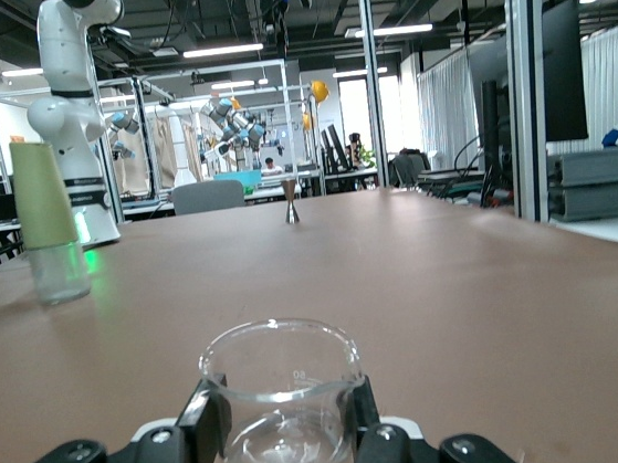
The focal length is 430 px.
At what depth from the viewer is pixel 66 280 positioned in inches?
24.71

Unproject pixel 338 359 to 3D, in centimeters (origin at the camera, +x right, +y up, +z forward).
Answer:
(1.1, -4.6, 15.2)

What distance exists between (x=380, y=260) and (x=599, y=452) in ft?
1.427

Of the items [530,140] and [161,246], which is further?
[161,246]

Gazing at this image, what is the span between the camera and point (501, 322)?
0.366m

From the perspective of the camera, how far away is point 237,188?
2.736m

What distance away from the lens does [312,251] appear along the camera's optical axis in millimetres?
759

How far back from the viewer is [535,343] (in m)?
0.320

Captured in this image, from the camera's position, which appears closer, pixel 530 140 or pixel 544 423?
pixel 544 423

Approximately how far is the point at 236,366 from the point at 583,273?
0.447 metres

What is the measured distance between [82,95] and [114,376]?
1.013m

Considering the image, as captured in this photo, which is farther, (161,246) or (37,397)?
(161,246)

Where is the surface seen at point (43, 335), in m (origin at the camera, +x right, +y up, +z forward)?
(-0.306, -0.120, 0.492)

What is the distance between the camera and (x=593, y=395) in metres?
0.248

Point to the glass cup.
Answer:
(281, 397)

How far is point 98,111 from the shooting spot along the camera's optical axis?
1183 millimetres

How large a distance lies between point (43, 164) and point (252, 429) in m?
0.610

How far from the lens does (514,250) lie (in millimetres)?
582
